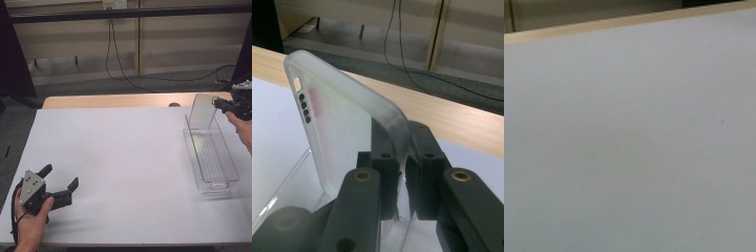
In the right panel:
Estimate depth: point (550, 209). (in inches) 7.9 inches from the camera.
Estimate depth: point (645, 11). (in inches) 72.2 inches from the camera.
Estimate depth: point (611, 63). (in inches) 14.4 inches from the camera.
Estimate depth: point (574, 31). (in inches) 20.1 inches from the camera.
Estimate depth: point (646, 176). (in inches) 9.0 inches from the camera.
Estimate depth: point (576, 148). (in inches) 9.7 inches from the camera.
